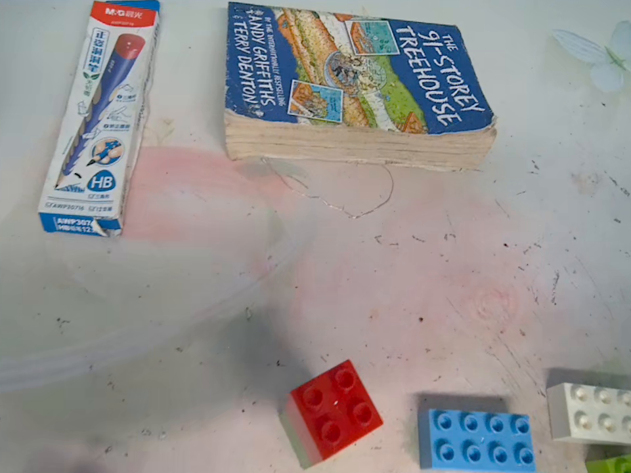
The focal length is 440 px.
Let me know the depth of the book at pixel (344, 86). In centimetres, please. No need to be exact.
around 33 cm
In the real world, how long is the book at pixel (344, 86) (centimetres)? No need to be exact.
around 19 cm
